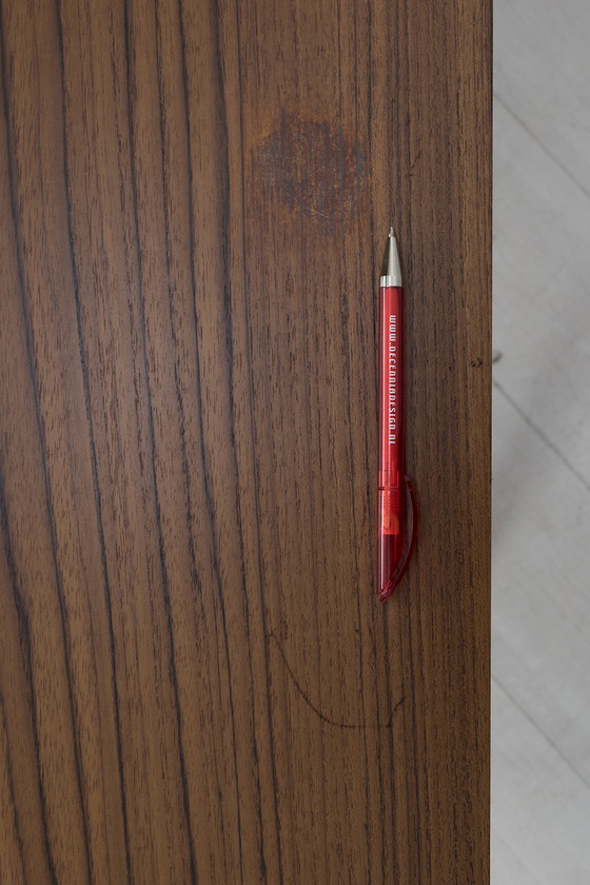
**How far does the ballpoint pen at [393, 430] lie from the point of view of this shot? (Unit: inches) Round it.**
22 in

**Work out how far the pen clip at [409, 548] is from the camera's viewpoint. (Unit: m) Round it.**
0.56 m

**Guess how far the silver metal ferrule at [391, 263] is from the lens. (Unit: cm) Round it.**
56 cm

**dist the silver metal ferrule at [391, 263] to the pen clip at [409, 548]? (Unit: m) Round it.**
0.11 m

